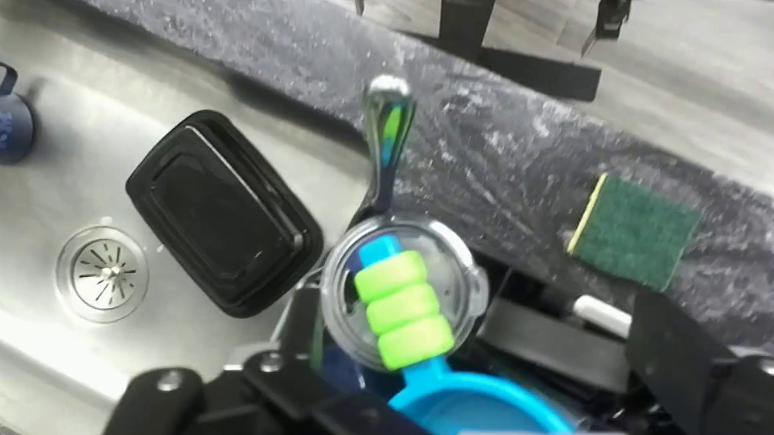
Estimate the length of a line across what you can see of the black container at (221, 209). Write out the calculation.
True size ≈ 15.2 cm
Edge pixels: (175, 257), (275, 171)
Size in pixels = √((275 - 175)² + (257 - 171)²) = 132 px
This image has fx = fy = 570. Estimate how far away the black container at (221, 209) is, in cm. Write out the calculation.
Depth = focal length × true size / size in pixels = 570 × 15.2 / 132 = 65.6 cm
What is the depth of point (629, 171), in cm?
46.6
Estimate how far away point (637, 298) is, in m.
0.156
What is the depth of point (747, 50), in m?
1.226
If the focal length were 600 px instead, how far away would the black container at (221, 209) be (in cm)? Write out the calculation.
Depth = focal length × true size / size in pixels = 600 × 15.2 / 132 = 69.1 cm
